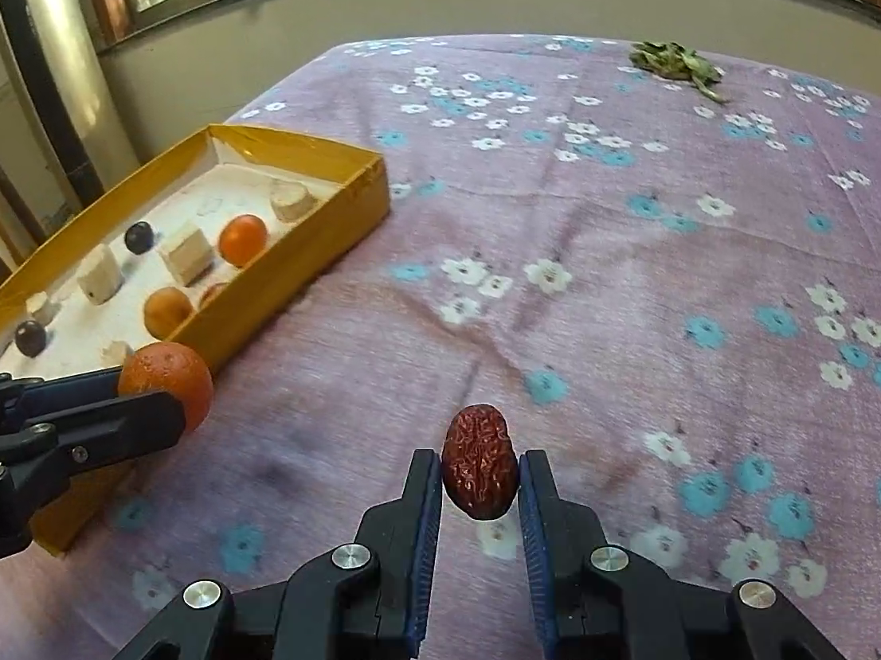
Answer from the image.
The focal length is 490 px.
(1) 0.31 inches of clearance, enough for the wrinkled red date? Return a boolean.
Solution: false
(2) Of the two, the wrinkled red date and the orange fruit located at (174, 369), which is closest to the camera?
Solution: the wrinkled red date
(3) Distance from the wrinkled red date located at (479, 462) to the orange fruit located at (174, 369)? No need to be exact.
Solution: about 4 inches
